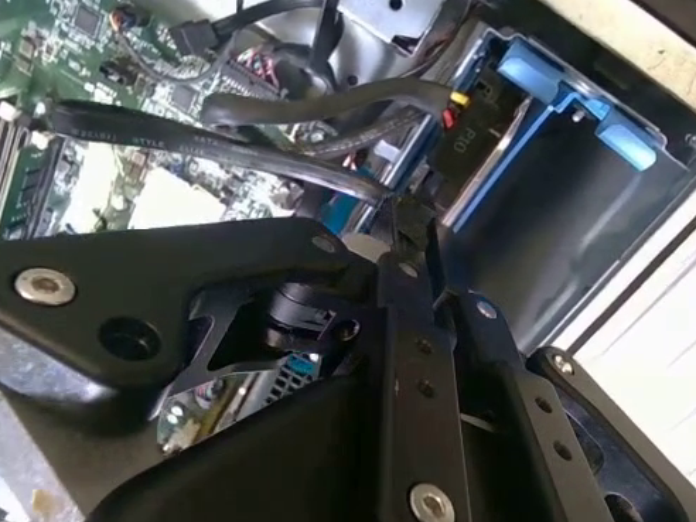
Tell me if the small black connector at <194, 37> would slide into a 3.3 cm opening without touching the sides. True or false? true
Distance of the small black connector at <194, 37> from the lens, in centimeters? 25.6 cm
